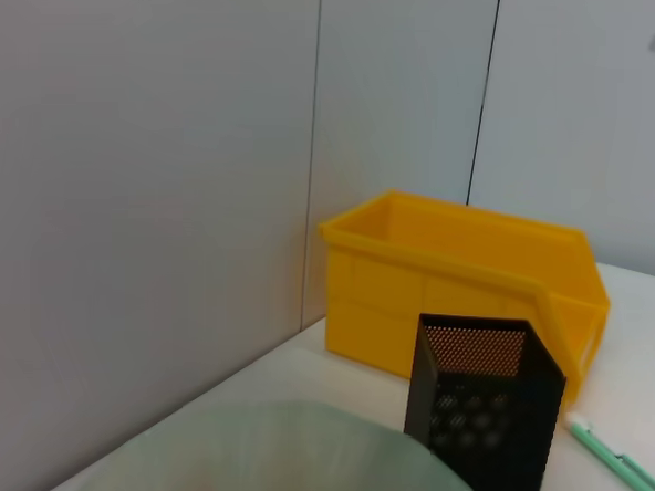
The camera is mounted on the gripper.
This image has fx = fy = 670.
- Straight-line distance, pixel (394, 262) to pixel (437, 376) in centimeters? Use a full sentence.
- The actual distance between pixel (394, 262) and pixel (437, 376) is close to 16.6 centimetres.
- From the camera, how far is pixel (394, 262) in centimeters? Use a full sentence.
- The camera sees pixel (394, 262) at a depth of 52.9 centimetres.
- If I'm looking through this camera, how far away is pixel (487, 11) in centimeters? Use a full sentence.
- The scene depth at pixel (487, 11) is 84.5 centimetres.
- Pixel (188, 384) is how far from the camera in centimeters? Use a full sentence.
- Relative to the camera, pixel (188, 384) sits at a depth of 51.4 centimetres.
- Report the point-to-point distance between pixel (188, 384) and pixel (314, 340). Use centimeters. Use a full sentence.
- A string stretched from pixel (188, 384) to pixel (314, 340) would measure 14.5 centimetres.
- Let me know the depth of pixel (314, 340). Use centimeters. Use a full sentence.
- From the viewpoint of this photo, pixel (314, 340) is 62.2 centimetres away.
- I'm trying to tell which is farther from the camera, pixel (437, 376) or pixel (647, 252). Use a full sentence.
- Of pixel (437, 376) and pixel (647, 252), the one with the larger depth is pixel (647, 252).
